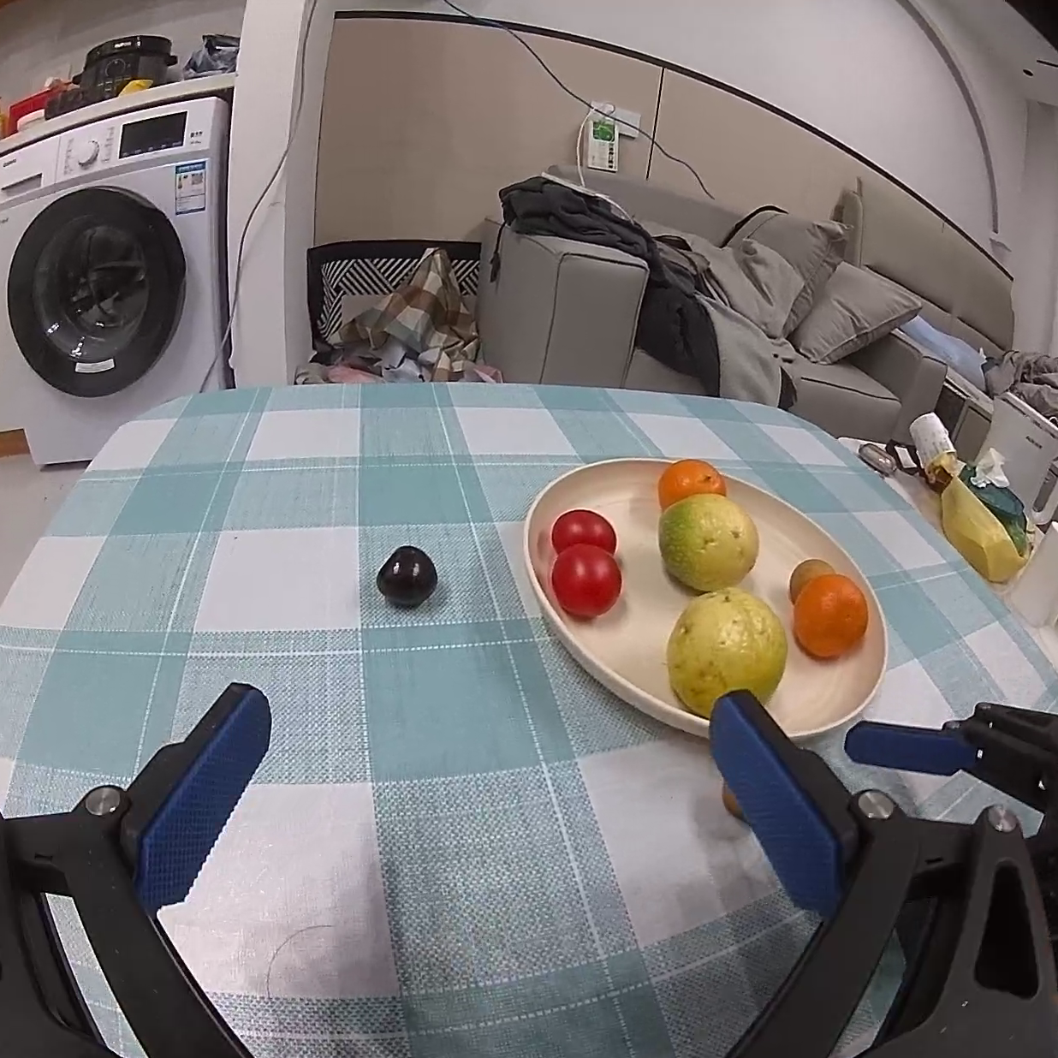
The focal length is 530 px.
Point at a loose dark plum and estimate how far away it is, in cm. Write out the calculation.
Pixel: (409, 576)
Endpoints: (385, 600), (428, 557)
Size in pixels = sqrt((428 - 385)**2 + (600 - 557)**2) = 61 px
Physical size ~ 3.0 cm
Depth = focal length * physical size / size in pixels = 530 * 3.0 / 61 = 26.1 cm
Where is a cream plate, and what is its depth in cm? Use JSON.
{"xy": [837, 694], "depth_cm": 22.4}
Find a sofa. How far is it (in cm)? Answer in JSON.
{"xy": [585, 307], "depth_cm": 102.7}
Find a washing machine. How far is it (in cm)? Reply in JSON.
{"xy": [109, 283], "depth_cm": 92.0}
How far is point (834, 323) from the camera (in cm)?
136.3
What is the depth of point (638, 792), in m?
0.20
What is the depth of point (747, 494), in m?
0.35
